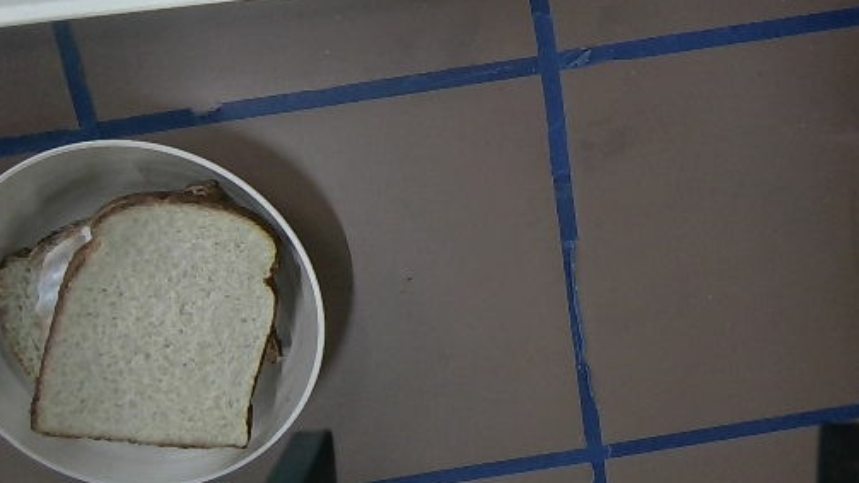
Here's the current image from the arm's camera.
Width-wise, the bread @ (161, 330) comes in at 0.104 m.
